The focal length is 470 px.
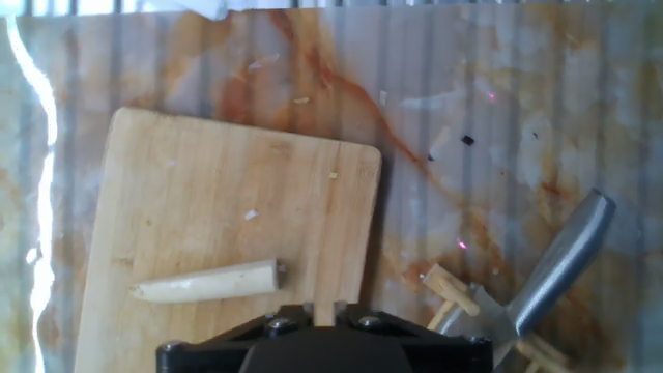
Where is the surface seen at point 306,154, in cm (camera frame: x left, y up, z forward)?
(2.5, 2.4, 40.8)

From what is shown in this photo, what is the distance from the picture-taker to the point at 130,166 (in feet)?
1.33

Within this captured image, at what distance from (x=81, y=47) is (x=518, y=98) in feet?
1.30

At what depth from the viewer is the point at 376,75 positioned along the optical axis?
1.393ft

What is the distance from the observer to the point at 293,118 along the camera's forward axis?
0.42m

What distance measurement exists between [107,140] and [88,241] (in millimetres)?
93

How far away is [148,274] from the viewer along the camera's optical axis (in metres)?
0.41

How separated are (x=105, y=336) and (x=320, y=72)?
0.976 feet

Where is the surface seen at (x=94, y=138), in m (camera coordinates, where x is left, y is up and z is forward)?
(0.215, 0.039, 0.422)

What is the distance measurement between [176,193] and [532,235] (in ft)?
1.05

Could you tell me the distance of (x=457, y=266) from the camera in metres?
0.43

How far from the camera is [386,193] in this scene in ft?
1.40

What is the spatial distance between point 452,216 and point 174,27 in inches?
11.93

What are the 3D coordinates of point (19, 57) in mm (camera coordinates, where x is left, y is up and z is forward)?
(283, 112, 421)

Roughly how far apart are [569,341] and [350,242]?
0.728 ft

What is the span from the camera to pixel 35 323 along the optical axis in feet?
1.38

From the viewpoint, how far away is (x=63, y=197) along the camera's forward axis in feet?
1.38

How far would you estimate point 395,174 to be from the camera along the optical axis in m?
0.43
